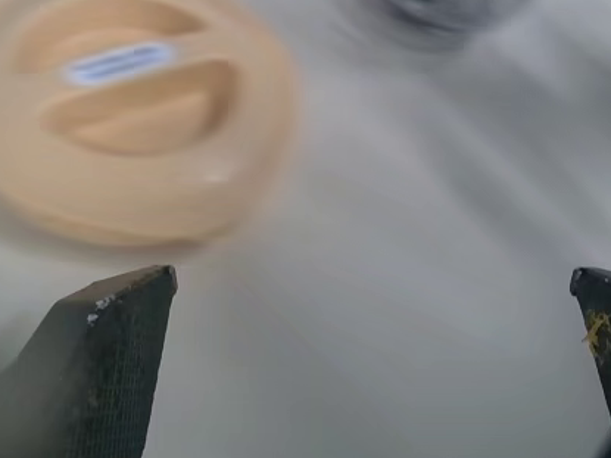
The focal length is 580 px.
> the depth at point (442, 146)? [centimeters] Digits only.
26.2
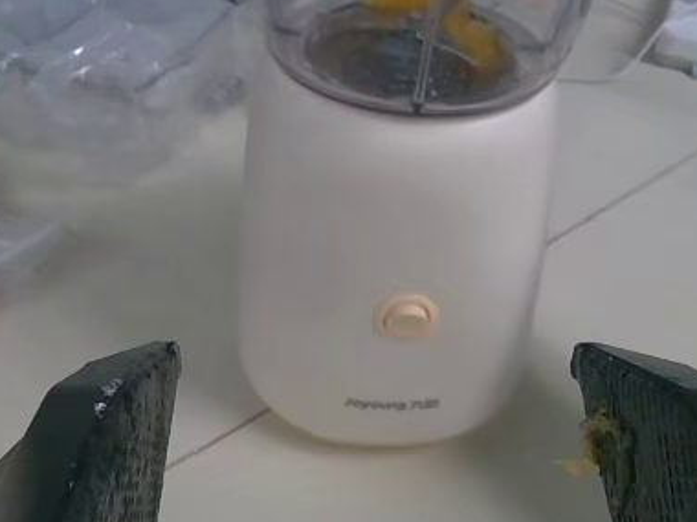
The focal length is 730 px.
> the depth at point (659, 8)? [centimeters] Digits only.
68.2
